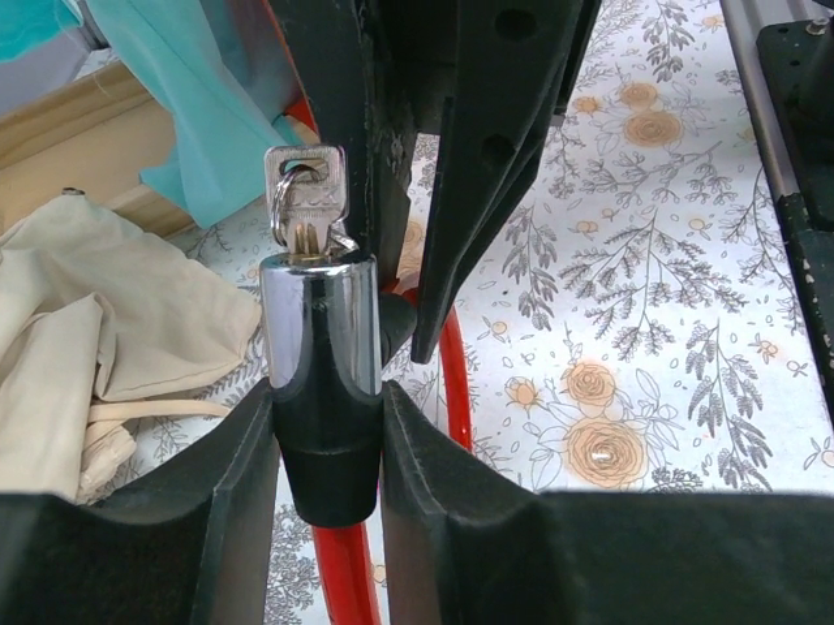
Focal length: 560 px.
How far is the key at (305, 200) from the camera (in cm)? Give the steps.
Physical size ≈ 1.7 cm
Opposite edges: (267, 202), (347, 198)
Apparent size = √((347 - 267)² + (202 - 198)²) = 80 px
Depth = focal length × physical size / apparent size = 560 × 1.7 / 80 = 11.9 cm
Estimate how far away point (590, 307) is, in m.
0.354
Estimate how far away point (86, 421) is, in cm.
34.3
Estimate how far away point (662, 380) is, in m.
0.318
